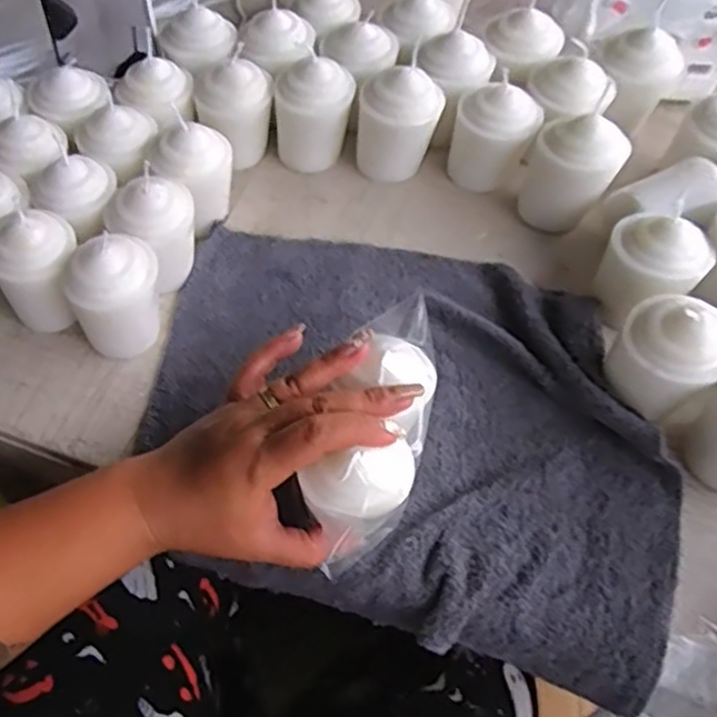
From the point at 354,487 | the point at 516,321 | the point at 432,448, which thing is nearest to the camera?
the point at 354,487

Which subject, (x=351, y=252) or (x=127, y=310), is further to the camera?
(x=351, y=252)

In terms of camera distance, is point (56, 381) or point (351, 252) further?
point (351, 252)

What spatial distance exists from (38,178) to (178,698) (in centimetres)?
38.3

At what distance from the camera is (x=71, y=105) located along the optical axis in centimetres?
50.0

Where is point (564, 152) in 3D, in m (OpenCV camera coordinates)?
(0.128, -0.132, 0.513)

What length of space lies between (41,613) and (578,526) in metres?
0.295

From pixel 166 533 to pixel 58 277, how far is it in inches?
6.90

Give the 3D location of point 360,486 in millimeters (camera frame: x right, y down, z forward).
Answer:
(-1, 61, 332)

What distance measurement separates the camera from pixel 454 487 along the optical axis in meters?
0.412

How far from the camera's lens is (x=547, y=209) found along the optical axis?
0.541m

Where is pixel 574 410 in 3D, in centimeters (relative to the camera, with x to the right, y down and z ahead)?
(12.3, 3.4, 44.8)

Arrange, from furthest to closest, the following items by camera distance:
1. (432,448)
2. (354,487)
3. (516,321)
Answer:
(516,321), (432,448), (354,487)

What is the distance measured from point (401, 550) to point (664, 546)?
0.141 metres

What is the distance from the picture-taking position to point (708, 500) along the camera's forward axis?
43.8 centimetres

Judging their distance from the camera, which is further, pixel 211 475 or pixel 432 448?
pixel 432 448

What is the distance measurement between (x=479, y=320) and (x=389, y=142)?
15.2 cm

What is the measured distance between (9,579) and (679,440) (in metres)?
0.386

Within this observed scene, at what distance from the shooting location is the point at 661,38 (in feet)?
1.845

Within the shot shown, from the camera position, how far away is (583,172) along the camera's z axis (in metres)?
0.514

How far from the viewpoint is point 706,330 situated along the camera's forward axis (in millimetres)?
417

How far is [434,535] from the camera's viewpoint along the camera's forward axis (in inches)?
15.42

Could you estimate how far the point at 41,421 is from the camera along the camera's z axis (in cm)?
41.0
